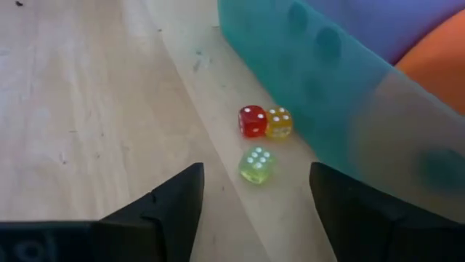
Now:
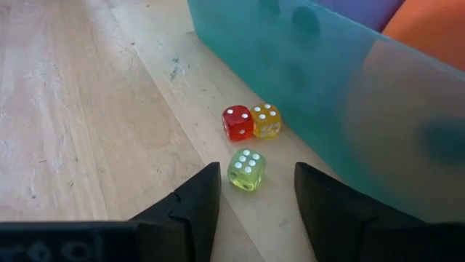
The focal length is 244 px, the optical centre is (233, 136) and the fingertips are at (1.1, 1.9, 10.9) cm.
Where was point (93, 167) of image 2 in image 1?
[118, 143]
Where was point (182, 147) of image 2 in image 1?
[199, 137]
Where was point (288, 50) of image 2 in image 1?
[307, 66]
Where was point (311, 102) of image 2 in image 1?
[322, 114]
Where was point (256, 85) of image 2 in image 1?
[273, 89]
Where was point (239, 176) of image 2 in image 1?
[249, 170]
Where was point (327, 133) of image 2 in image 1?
[333, 143]
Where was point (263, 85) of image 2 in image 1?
[280, 90]
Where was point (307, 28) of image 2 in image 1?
[329, 48]
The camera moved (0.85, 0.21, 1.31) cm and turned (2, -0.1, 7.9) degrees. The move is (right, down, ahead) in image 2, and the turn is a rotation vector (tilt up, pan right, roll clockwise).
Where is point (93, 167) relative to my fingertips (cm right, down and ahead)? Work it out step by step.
Match in image 1: (118, 143)
Lens distortion: small
Without the rotation = (118, 143) rotated by (-2, 0.1, -7.9) degrees = (121, 167)
Disparity in x = 121 - 93 = 28 px
Pixels from centre = 121 - 233 = -112 px
Depth = (focal length × move right - pixels from centre × move ahead) / disparity = (244 × 0.85 - (-112) × 1.31) / 28 = (207.4 - (-146.72)) / 28 = 354.12 / 28 = 12.6 cm
Right of the camera = (x - centre x) × depth / focal length = (93 - 233) × 12.6 / 244 = -7.2 cm
Down from the camera = (y - centre y) × depth / focal length = (167 - 136) × 12.6 / 244 = 1.6 cm
From the fingertips = (right, down, depth) - fingertips = (-7.2, 1.6, 12.6) - (1.1, 1.9, 10.9) = (-8.3, -0.3, 1.7) cm
If I closed now, would that point be between the fingertips? no
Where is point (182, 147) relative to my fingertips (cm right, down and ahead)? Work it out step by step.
Match in image 1: (199, 137)
Lens distortion: small
Without the rotation = (199, 137) rotated by (-2, 0.1, -7.9) degrees = (200, 150)
Disparity in x = 200 - 182 = 18 px
Pixels from centre = 200 - 233 = -33 px
Depth = (focal length × move right - pixels from centre × move ahead) / disparity = (244 × 0.85 - (-33) × 1.31) / 18 = (207.4 - (-43.23)) / 18 = 250.63 / 18 = 13.9 cm
Right of the camera = (x - centre x) × depth / focal length = (182 - 233) × 13.9 / 244 = -2.9 cm
Down from the camera = (y - centre y) × depth / focal length = (147 - 136) × 13.9 / 244 = 0.6 cm
From the fingertips = (right, down, depth) - fingertips = (-2.9, 0.6, 13.9) - (1.1, 1.9, 10.9) = (-4.0, -1.3, 3.0) cm
If I closed now, would that point be between the fingertips? no
